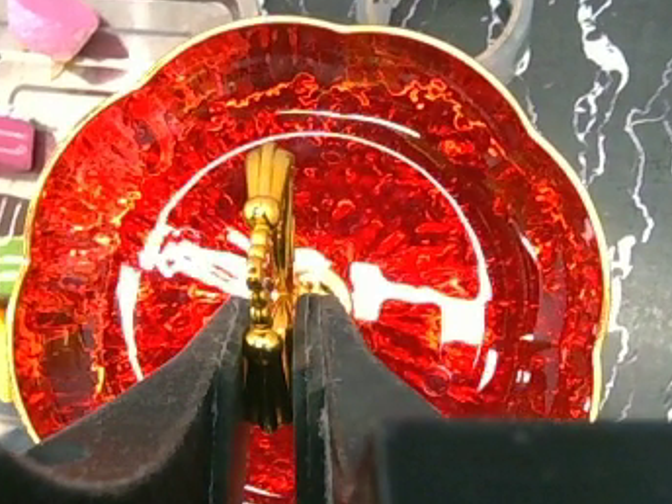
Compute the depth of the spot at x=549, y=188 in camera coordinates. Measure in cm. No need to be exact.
around 21cm

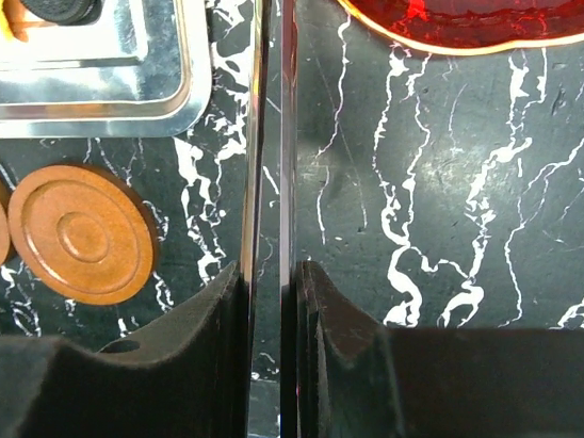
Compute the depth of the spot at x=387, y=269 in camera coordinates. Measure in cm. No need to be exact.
around 28cm

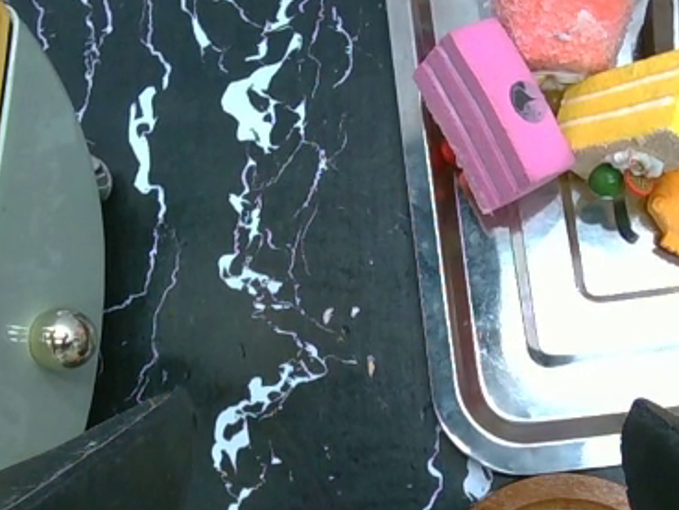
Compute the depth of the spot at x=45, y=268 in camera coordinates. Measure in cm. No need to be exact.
around 27cm

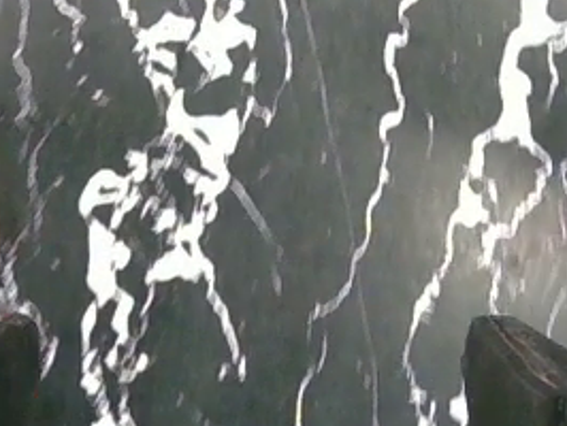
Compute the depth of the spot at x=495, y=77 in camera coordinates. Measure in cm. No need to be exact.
around 25cm

